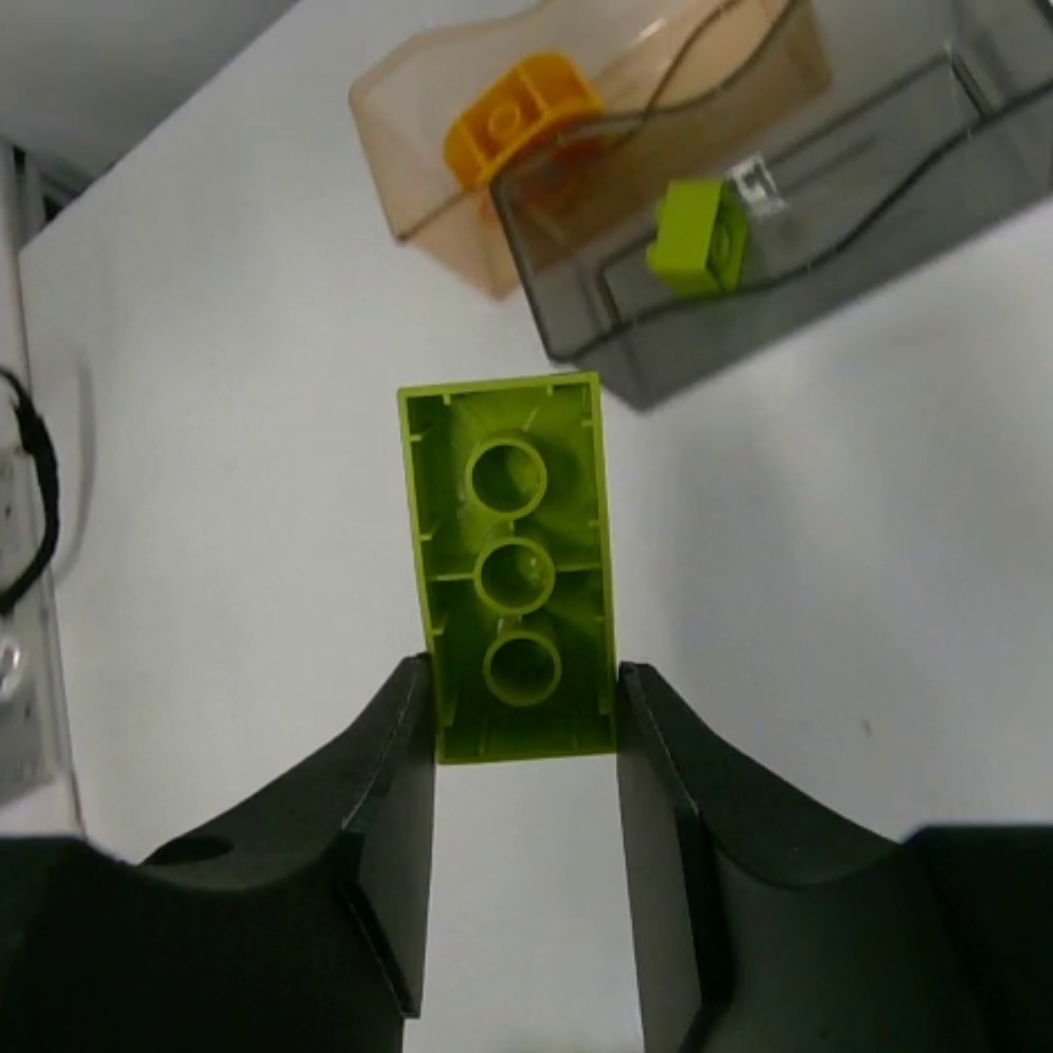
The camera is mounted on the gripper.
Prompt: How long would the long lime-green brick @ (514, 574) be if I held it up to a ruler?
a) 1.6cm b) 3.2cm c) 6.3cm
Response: c

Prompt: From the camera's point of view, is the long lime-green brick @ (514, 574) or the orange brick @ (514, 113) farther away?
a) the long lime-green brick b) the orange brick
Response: b

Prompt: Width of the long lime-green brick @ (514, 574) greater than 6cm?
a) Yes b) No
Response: b

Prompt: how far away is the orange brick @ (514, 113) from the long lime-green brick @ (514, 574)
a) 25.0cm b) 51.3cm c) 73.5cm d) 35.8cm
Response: a

